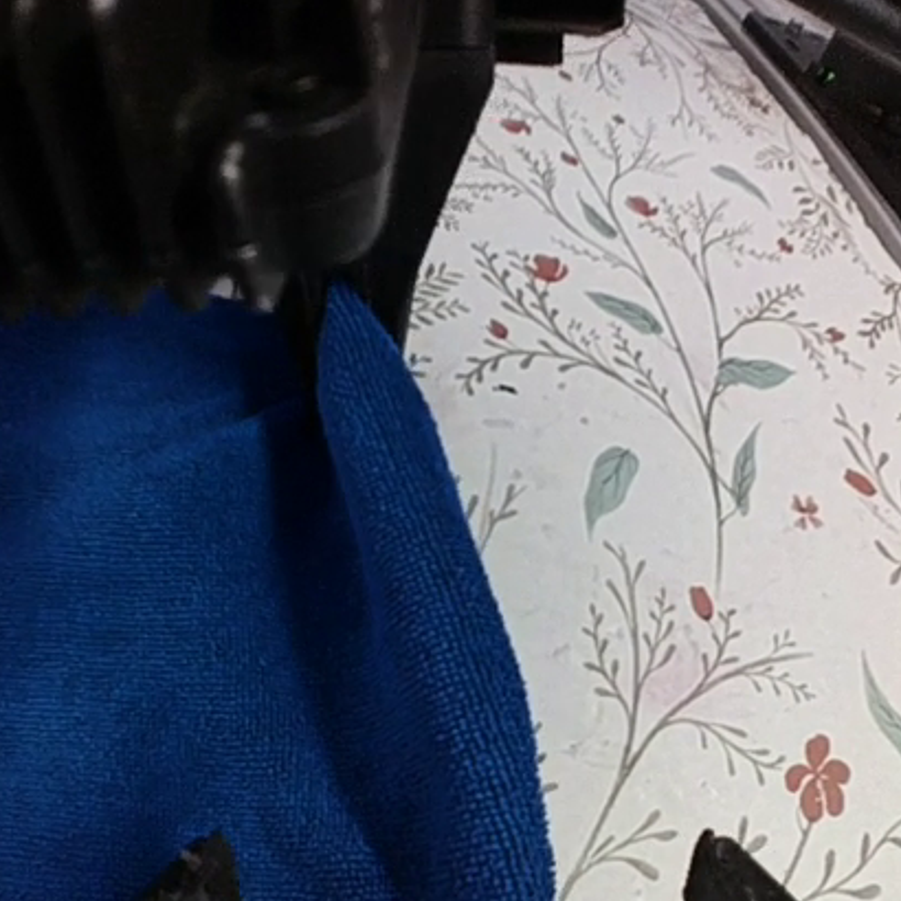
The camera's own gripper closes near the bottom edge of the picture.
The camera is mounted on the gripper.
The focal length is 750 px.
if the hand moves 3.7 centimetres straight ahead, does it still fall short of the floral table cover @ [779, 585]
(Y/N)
Y
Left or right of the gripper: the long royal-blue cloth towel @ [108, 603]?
left
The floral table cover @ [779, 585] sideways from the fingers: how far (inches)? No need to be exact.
3 inches right
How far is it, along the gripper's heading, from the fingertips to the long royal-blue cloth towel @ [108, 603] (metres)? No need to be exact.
0.04 metres
